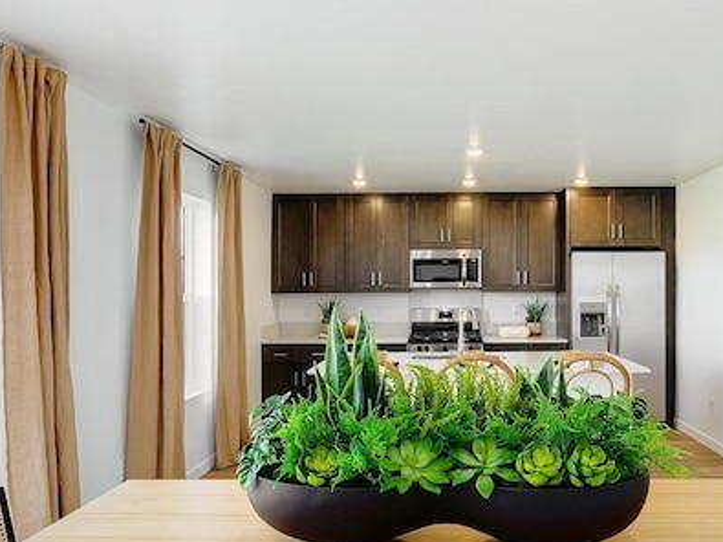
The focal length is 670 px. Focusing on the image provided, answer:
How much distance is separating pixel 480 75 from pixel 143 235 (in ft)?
7.05

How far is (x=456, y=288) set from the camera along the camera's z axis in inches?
266

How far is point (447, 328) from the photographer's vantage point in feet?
22.5

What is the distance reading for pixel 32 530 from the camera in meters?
2.82

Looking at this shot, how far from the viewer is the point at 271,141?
4621 mm

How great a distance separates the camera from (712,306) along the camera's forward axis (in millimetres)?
5242

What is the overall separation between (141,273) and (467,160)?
2.47m

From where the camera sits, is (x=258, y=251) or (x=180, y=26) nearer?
(x=180, y=26)

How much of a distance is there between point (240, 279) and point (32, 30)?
10.1ft

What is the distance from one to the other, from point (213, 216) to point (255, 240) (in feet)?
3.39

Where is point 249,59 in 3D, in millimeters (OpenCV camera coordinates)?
(-464, -899, 2979)

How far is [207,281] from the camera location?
5.37 m

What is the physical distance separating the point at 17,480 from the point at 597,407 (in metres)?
2.54

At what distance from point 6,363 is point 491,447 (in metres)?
2.38

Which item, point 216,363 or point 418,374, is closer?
point 418,374

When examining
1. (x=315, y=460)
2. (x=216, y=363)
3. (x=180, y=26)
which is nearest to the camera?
(x=315, y=460)

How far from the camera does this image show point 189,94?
11.7ft

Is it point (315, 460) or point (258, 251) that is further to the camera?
point (258, 251)

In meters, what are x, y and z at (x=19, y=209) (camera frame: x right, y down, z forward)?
(-1.34, -0.24, 2.87)

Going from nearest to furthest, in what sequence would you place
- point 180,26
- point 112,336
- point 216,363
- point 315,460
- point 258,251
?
point 315,460 < point 180,26 < point 112,336 < point 216,363 < point 258,251

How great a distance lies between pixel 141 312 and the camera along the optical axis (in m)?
4.00

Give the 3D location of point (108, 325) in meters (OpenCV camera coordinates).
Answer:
(-1.34, 0.30, 3.78)

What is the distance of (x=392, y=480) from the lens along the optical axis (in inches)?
39.3
